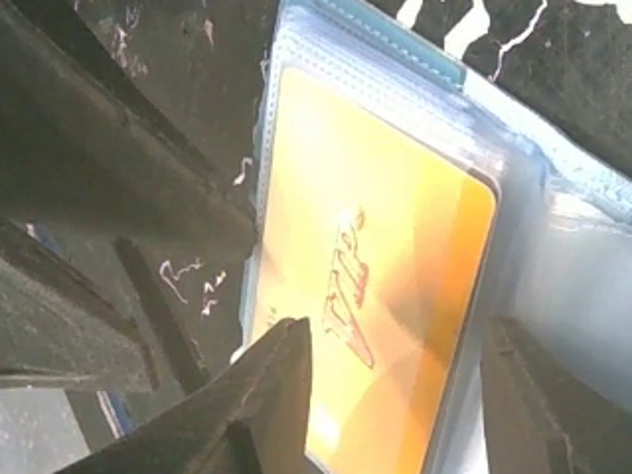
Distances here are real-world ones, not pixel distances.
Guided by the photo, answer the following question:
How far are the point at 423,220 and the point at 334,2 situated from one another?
5.8 centimetres

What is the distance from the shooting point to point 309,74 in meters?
0.168

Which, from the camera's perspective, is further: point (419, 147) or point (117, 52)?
point (117, 52)

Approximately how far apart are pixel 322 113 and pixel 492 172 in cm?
3.9

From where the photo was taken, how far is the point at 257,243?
7.76 inches

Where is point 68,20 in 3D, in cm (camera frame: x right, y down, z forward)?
(-5.4, -4.8, 19.4)

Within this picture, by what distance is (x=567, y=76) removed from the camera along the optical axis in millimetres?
134

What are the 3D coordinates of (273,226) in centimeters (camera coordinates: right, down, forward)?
(-0.9, -0.2, 18.5)

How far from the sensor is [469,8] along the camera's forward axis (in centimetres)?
14.9

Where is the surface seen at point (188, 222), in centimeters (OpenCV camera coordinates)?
(-2.8, -0.3, 19.8)

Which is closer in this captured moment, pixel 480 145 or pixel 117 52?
pixel 480 145

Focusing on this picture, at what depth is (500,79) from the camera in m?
0.146

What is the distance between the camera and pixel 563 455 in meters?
0.081

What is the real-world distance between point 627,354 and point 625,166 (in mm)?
29

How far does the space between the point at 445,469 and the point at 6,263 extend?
9.0 cm

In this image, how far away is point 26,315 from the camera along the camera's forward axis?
15.9 centimetres

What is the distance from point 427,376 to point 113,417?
24.4cm

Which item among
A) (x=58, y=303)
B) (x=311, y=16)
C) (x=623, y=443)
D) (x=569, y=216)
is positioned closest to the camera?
(x=623, y=443)

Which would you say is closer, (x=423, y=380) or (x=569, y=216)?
(x=569, y=216)

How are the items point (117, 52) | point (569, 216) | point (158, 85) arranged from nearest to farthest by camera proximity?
point (569, 216) → point (158, 85) → point (117, 52)

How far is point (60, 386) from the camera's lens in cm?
16.9

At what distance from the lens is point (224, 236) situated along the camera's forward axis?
19.6 centimetres
